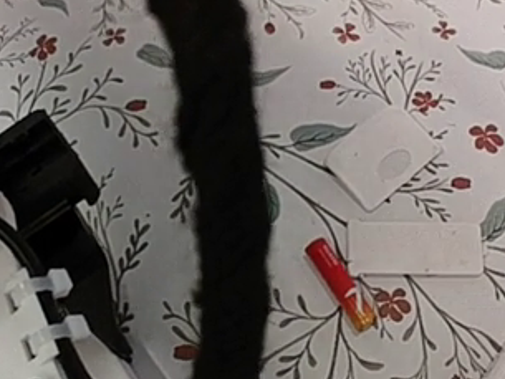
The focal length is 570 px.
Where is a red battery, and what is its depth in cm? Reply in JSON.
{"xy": [320, 254], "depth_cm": 23.5}
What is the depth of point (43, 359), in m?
0.122
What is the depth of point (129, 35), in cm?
31.6
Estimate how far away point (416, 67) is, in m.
0.265
